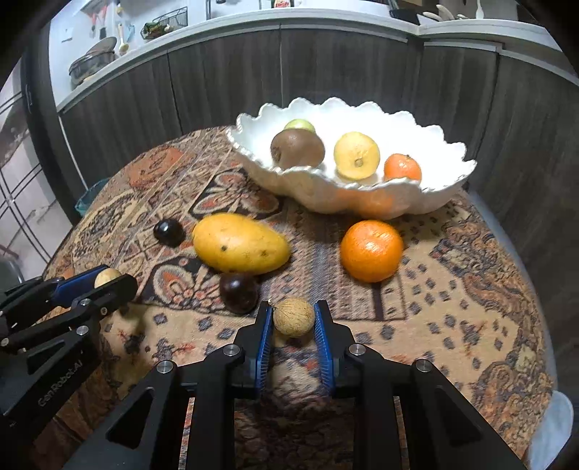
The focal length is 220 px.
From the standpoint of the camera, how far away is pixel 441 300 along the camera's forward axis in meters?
0.14

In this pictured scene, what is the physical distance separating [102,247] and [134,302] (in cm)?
10.4

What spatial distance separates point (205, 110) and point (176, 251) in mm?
705

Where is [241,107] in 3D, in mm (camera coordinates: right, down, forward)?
(-175, -479, 633)

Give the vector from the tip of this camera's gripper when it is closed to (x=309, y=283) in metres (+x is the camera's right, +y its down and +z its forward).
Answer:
(0.010, -0.011, 0.029)

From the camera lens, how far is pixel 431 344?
11.8 centimetres

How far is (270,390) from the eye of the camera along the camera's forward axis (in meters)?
0.11

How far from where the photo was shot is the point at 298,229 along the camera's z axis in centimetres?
19.8

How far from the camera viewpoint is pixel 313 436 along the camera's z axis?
0.09m

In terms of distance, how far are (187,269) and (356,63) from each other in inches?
28.49

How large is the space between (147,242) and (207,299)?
0.10m

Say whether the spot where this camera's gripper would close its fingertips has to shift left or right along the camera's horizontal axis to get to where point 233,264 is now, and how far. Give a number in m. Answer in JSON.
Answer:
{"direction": "left", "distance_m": 0.040}

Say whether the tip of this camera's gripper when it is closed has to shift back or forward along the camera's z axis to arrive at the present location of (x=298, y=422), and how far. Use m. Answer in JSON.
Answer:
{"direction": "back", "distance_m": 0.035}

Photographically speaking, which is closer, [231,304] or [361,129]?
[231,304]

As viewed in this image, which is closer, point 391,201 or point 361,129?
point 391,201

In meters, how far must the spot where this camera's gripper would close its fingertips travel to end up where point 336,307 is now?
0.03

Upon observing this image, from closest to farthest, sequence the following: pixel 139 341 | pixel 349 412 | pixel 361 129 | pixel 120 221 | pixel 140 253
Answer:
pixel 349 412, pixel 139 341, pixel 140 253, pixel 120 221, pixel 361 129

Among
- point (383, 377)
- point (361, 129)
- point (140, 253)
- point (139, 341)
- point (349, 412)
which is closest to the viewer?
point (383, 377)

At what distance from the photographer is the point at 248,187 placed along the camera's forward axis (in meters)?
0.24

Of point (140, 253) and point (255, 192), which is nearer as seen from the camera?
point (140, 253)

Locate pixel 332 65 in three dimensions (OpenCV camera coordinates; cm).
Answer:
(12.2, -56.2, 50.4)

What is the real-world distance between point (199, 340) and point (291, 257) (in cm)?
9.4

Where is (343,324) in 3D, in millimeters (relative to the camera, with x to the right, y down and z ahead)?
(33, 48, 136)

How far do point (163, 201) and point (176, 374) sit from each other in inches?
9.04

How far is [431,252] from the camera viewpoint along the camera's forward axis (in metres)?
0.17

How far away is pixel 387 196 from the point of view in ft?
0.45

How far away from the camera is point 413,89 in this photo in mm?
510
